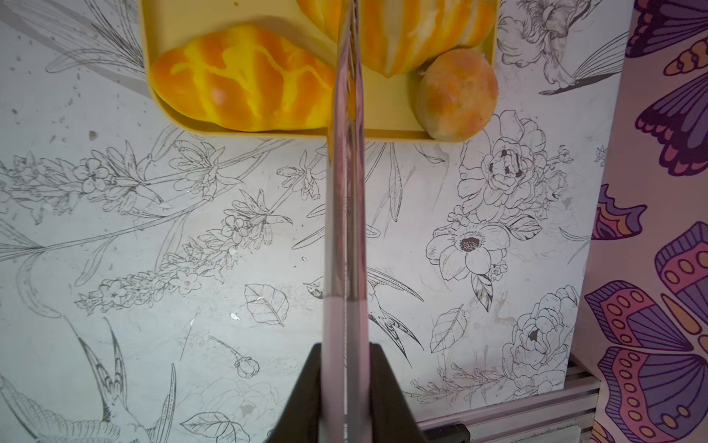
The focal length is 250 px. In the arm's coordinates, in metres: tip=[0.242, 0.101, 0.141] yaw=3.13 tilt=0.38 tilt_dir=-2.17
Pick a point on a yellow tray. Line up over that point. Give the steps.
Yellow tray: pixel (173, 20)
Where the gripper would land: (349, 359)
Gap right in the image: about -0.098 m
Gap up in the image: about 0.163 m
Image right, in the arm's axes = (cos(yaw), sin(yaw)) = (cos(3.13), sin(3.13)) = (-1.000, 0.012)
Image up, in the arm's axes = (-sin(yaw), cos(yaw)) = (-0.012, -1.000)
Move = gap right * image right + gap up * image up = -0.098 * (-1.000, 0.012) + 0.163 * (-0.012, -1.000) = (0.096, -0.164) m
Target = tip + move = (0.242, 0.101) + (0.096, -0.164) = (0.338, -0.063) m
Length of the move = sqrt(0.096^2 + (-0.164)^2) = 0.190 m
Lined up already (within 0.02 m)? 0.190 >= 0.02, so no
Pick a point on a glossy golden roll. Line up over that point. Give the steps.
Glossy golden roll: pixel (242, 80)
Where the gripper would land: (349, 359)
Gap right in the image: about -0.049 m
Gap up in the image: about 0.119 m
Image right, in the arm's axes = (cos(yaw), sin(yaw)) = (cos(3.13), sin(3.13)) = (-1.000, 0.012)
Image up, in the arm's axes = (-sin(yaw), cos(yaw)) = (-0.012, -1.000)
Move = gap right * image right + gap up * image up = -0.049 * (-1.000, 0.012) + 0.119 * (-0.012, -1.000) = (0.048, -0.120) m
Target = tip + move = (0.242, 0.101) + (0.048, -0.120) = (0.290, -0.019) m
Length of the move = sqrt(0.048^2 + (-0.120)^2) = 0.129 m
Lined up already (within 0.02 m)? 0.129 >= 0.02, so no
